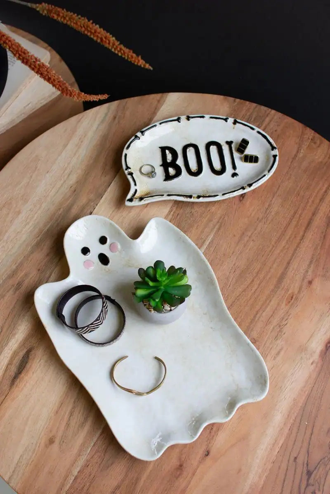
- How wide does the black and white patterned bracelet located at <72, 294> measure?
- Roughly 58 mm
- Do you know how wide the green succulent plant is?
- Roughly 64 mm
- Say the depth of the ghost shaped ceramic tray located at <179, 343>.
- Roughly 770 mm
